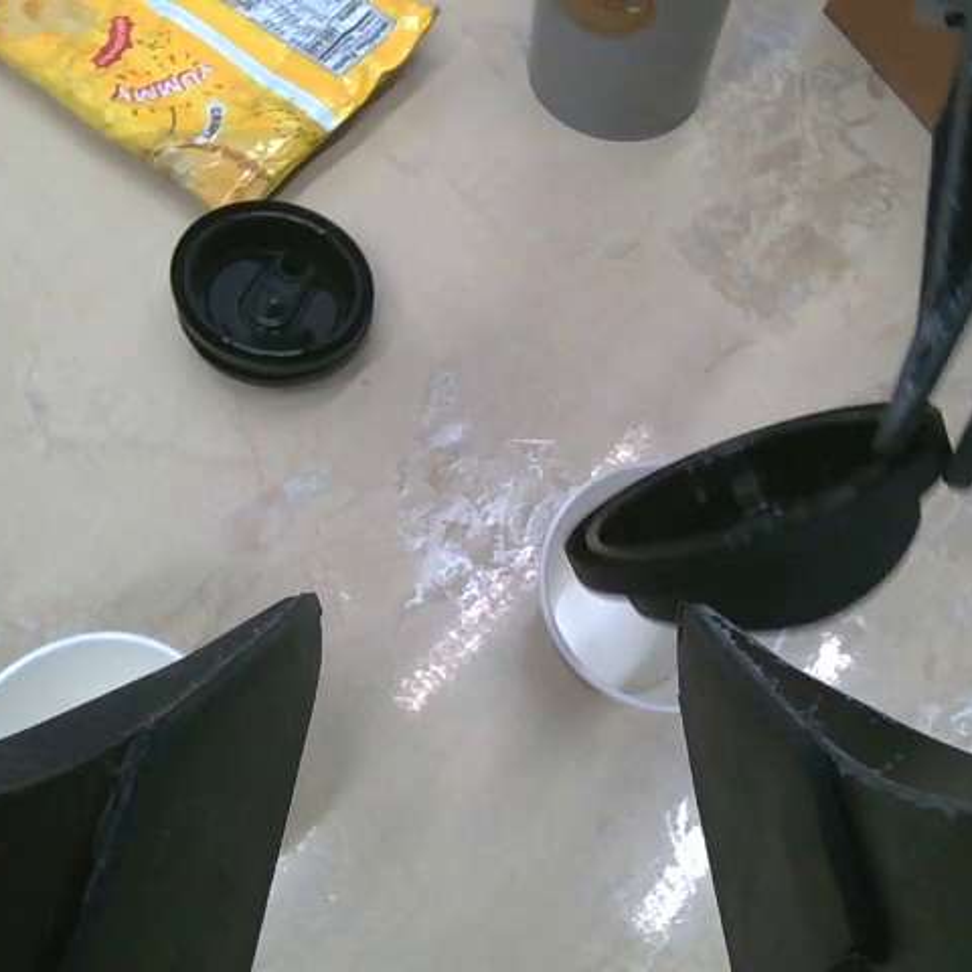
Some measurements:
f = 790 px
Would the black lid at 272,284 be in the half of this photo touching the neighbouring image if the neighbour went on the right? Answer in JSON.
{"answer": "no"}

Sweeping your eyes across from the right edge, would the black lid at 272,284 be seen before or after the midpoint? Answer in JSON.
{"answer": "after"}

